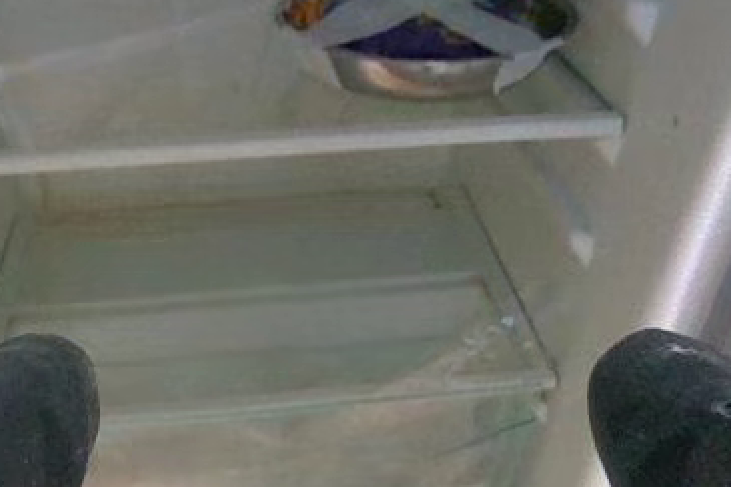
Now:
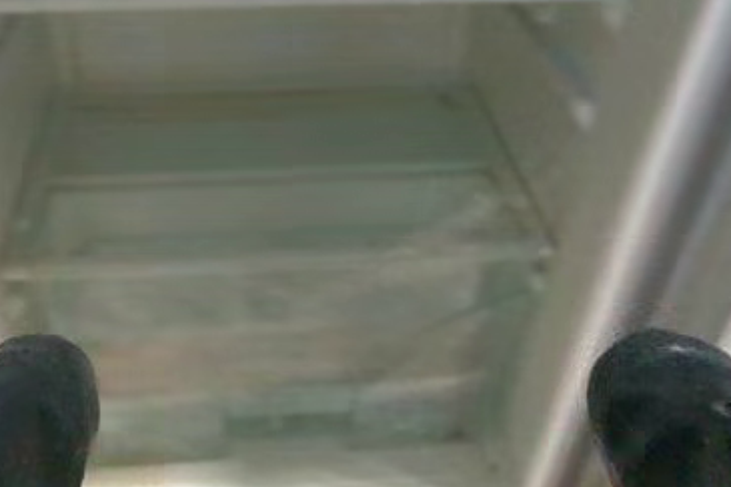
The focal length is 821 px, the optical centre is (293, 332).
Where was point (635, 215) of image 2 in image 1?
hidden
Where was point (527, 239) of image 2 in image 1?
[529, 369]
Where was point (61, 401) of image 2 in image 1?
on the gripper
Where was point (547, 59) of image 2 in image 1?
[540, 177]
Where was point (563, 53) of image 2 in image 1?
[557, 175]
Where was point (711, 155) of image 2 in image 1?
out of view
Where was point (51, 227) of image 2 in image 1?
hidden
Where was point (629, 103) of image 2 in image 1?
[634, 246]
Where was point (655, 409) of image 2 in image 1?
on the gripper
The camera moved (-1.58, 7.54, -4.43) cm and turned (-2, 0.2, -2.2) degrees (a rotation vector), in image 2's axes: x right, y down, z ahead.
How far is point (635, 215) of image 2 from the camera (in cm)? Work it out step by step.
In image 1: hidden, so can't triangulate
Depth ~ 45.1 cm
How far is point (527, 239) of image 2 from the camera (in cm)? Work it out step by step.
In image 1: (529, 369)
Lens distortion: small
With the camera's turn undone = (529, 369) rotated by (2, -0.2, 2.2) degrees = (525, 349)
Parallax in y = 349 - 239 = 110 px
Pixels from centre = 349 - 332 = 17 px
Depth = (focal length * move down - pixels from centre * move ahead) / parallax = (821 * 7.54 - 17 * (-4.43)) / 110 = (6190.34 - (-75.31)) / 110 = 6265.65 / 110 = 57.0 cm
